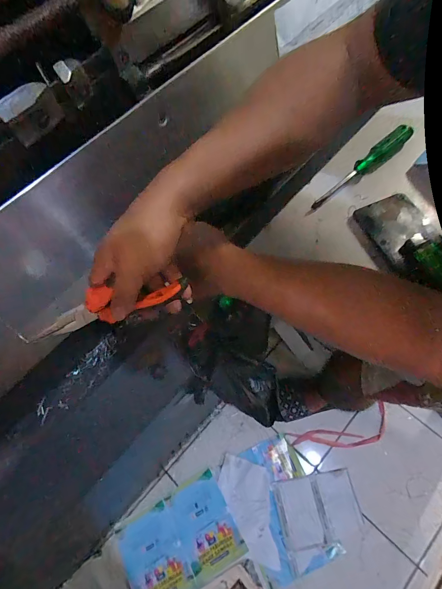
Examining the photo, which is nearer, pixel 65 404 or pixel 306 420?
pixel 65 404

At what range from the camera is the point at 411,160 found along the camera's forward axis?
1.336ft

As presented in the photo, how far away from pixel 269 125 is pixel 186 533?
3.196 feet

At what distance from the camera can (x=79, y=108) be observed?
291 millimetres

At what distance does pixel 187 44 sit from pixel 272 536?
103.7cm

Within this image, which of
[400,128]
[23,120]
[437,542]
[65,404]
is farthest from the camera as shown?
[437,542]

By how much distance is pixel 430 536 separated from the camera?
0.768m

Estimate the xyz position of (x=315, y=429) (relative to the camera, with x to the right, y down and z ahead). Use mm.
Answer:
(279, 395, 880)

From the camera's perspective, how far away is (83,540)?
2.625 feet

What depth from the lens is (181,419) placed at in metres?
0.912

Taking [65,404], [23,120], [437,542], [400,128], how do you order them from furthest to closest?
1. [437,542]
2. [65,404]
3. [400,128]
4. [23,120]

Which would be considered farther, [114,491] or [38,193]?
[114,491]

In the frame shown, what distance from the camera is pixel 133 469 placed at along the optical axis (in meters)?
0.867

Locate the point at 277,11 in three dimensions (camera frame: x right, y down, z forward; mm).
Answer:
(69, -345, 365)

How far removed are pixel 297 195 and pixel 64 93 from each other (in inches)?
11.28

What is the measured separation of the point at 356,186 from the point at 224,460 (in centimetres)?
79.9

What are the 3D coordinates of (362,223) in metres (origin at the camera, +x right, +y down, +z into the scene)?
(0.177, -0.089, 0.376)

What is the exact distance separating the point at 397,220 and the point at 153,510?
3.057 feet

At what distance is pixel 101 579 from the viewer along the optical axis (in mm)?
777

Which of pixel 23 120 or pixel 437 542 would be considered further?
pixel 437 542

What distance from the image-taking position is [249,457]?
0.869m

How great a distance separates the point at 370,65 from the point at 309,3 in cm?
20.7

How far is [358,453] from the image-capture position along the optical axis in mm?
847
